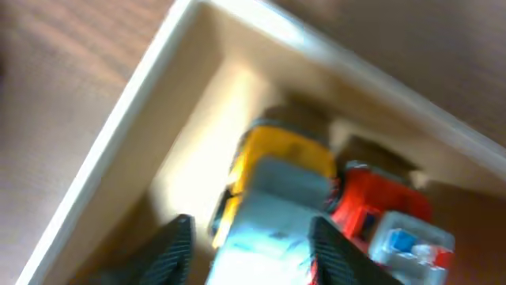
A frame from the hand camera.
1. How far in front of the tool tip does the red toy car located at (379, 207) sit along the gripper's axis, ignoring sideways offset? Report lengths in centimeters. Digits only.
4.3
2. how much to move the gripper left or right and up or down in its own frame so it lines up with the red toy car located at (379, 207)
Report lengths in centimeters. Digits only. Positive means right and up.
7.2, -2.1
